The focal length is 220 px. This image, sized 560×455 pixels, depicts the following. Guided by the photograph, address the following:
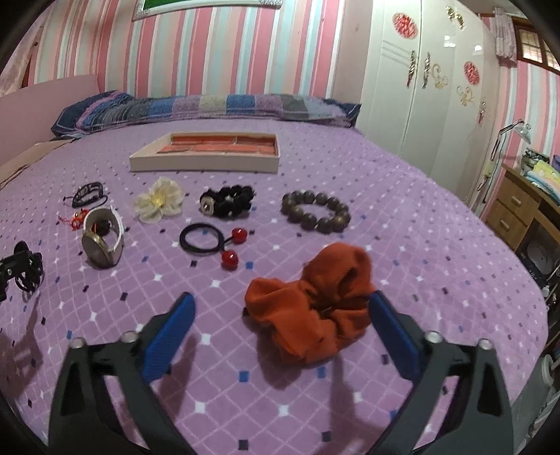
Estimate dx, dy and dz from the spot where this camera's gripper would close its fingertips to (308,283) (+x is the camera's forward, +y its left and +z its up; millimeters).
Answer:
(9, -18, 1)

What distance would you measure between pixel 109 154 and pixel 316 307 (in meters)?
0.716

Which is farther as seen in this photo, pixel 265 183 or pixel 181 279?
pixel 265 183

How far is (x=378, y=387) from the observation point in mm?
113

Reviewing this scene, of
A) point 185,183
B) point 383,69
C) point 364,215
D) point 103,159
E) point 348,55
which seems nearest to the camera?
point 364,215

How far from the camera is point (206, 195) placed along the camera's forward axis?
0.863 feet

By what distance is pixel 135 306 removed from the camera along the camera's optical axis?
5.35 inches

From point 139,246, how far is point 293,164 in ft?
1.211

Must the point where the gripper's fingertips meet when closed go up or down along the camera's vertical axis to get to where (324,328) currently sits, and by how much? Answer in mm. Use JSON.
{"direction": "down", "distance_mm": 26}

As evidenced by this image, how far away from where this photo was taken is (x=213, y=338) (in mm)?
131

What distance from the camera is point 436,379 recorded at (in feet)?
0.133

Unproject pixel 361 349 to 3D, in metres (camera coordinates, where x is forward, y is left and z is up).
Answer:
(0.137, -0.061, -0.091)

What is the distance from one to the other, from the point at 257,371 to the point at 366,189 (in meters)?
0.367

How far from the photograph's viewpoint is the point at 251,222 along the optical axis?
9.94 inches

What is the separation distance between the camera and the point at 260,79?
1.476 metres

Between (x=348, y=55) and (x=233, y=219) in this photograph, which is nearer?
(x=233, y=219)

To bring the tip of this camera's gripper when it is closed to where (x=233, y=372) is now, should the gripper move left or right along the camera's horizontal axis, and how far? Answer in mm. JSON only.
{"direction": "left", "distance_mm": 32}

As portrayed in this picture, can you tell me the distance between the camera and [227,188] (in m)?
0.280

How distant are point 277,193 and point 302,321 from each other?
251 millimetres

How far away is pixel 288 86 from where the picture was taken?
1.534 m

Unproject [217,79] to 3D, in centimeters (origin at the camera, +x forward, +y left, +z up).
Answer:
(142.8, 52.1, 125.6)

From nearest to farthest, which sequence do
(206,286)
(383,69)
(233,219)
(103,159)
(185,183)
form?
(206,286)
(233,219)
(185,183)
(103,159)
(383,69)

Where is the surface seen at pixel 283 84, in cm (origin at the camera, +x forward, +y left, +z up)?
(152.2, -2.8, 121.8)

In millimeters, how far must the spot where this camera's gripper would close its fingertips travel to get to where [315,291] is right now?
22

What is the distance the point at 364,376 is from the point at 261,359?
0.076 meters

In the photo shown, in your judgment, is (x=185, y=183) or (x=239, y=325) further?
(x=185, y=183)

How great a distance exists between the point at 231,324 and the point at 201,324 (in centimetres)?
2.3
